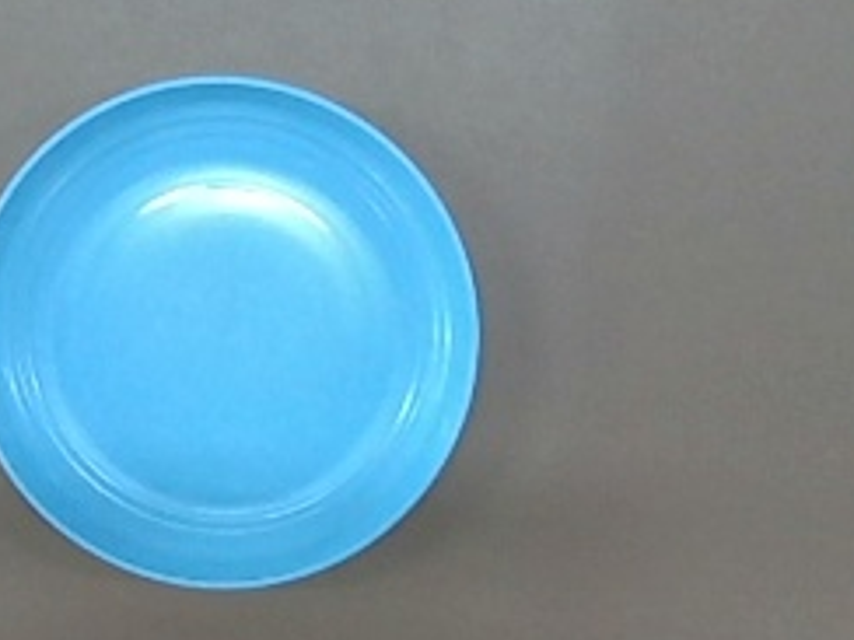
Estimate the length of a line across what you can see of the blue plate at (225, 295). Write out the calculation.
Actual size ≈ 19.5 cm
Opposite edges: (222, 78), (222, 585)
Size in pixels = 585 − 78 = 507 px
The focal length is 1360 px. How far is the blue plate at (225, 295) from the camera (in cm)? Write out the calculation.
Depth = focal length × actual size / size in pixels = 1360 × 19.5 / 507 = 52.3 cm
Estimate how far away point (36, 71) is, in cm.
52.1
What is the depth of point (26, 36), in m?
0.519
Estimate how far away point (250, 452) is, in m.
0.545
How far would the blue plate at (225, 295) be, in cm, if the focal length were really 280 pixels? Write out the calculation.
Depth = focal length × actual size / size in pixels = 280 × 19.5 / 507 = 10.8 cm
